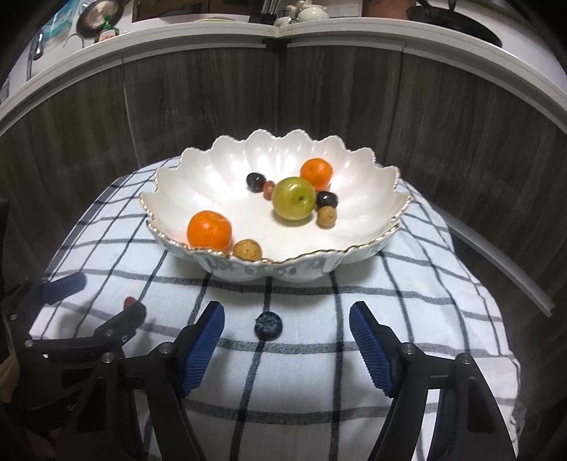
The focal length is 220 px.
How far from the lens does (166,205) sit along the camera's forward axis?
0.21 meters

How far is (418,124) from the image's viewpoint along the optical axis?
13.19 inches

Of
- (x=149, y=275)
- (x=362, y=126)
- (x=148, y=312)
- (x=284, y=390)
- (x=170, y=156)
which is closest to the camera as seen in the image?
(x=284, y=390)

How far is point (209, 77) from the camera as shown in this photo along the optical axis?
1.343ft

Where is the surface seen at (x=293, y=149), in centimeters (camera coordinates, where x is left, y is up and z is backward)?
(-1.2, 15.0, -32.1)

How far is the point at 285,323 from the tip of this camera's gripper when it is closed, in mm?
43

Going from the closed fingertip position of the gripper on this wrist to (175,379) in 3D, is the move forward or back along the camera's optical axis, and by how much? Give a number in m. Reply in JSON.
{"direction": "back", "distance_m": 0.070}

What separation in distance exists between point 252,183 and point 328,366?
23.7 cm

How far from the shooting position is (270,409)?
0.11 metres

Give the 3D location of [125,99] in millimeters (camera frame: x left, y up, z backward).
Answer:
(358, 322, -302)

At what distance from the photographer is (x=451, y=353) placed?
0.13 metres

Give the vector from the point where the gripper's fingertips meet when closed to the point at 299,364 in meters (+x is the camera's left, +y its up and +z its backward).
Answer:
(-0.009, -0.049, -0.010)

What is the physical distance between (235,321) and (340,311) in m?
0.09

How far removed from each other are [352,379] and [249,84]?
680mm

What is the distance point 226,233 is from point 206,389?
13.1cm

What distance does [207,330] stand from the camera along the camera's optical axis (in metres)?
0.09

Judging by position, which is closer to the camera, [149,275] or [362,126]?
[149,275]

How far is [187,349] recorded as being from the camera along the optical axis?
71 mm

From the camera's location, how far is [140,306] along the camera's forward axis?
0.438 feet

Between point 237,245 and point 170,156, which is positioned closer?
point 237,245

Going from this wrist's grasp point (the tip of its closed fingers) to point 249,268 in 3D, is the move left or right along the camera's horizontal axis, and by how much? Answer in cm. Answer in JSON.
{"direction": "left", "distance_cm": 2.4}

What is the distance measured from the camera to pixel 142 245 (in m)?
0.22

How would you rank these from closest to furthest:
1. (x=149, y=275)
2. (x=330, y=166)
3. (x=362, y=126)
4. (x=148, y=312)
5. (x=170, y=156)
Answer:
(x=148, y=312) → (x=149, y=275) → (x=330, y=166) → (x=362, y=126) → (x=170, y=156)

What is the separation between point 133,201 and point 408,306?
0.40 metres

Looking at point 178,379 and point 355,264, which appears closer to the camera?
point 178,379

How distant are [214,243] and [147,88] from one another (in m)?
0.46

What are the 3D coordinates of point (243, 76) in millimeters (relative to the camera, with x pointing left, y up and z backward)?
(119, 465, -467)
